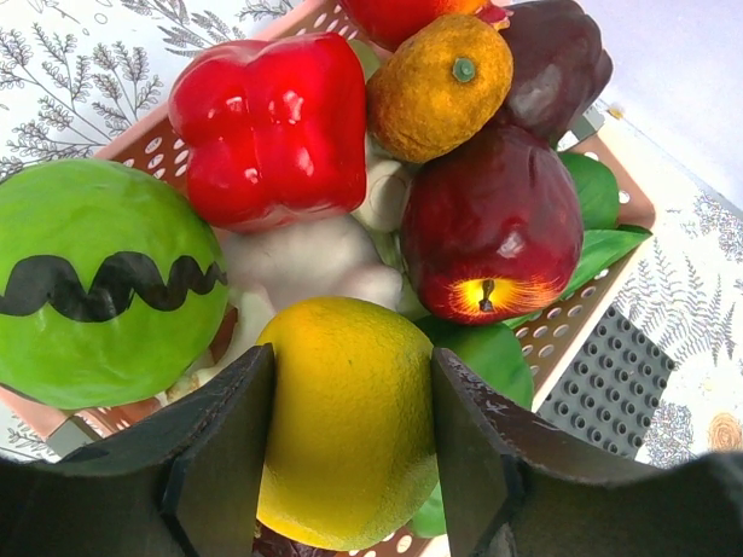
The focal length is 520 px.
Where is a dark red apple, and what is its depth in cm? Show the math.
Location: (492, 222)
Edges: (403, 253), (577, 198)
Size in pixels = √((577 - 403)² + (253 - 198)²) = 182 px
Physical size ≈ 7.0 cm
Depth = focal length · physical size / size in pixels = 520 · 7.0 / 182 = 20.0 cm
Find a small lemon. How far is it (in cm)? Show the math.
Location: (349, 470)
Edges: (346, 549), (348, 299)
Size in pixels = √((348 - 346)² + (549 - 299)²) = 250 px
Physical size ≈ 6.4 cm
Depth = focal length · physical size / size in pixels = 520 · 6.4 / 250 = 13.3 cm
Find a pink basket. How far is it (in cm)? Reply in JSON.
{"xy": [150, 150], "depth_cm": 21.4}
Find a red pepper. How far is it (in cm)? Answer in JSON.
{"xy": [267, 97], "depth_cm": 15.2}
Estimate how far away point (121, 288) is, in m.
0.139
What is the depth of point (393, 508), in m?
0.128
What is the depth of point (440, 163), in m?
0.204
